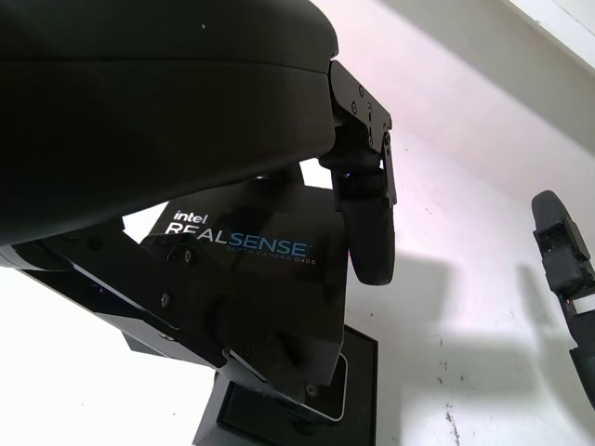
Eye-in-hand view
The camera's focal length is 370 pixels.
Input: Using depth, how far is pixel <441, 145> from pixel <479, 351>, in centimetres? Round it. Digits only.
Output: 42
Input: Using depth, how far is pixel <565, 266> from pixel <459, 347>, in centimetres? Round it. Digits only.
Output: 19
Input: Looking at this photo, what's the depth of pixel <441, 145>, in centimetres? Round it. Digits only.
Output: 69
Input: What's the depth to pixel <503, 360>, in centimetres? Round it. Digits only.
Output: 40
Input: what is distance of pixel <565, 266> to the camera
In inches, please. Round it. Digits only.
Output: 9
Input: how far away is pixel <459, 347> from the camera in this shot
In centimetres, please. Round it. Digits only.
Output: 39
